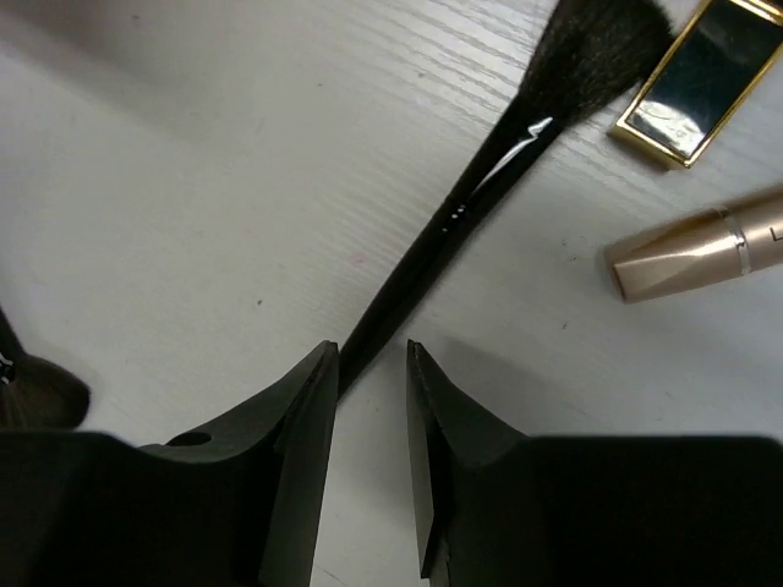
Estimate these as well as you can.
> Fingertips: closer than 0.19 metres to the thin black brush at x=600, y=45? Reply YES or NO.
YES
